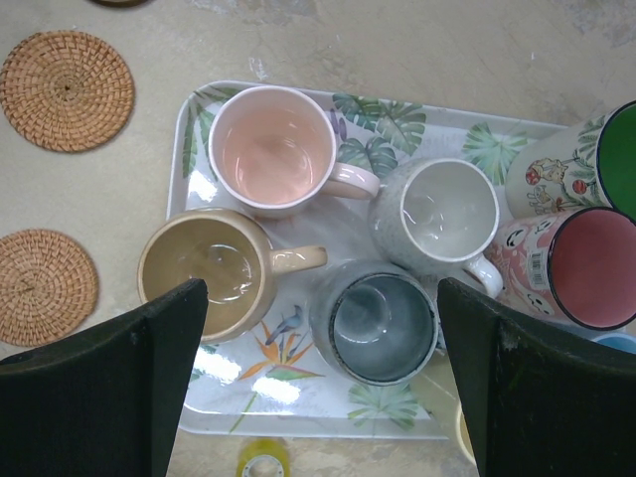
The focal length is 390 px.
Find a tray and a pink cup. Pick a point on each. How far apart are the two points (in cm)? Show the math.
Tray: at (250, 388), depth ≈ 34.8 cm
Pink cup: at (566, 263), depth ≈ 33.9 cm
Offset in the image plane ≈ 30.0 cm
Depth offset = 34.8 - 33.9 = 0.9 cm
Total distance = sqrt(offset in the image plane^2 + depth offset^2) = sqrt(30.0^2 + 0.9^2) = 30.0 cm
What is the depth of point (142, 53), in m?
0.349
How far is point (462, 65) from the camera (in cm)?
39.3
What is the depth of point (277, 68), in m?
0.366
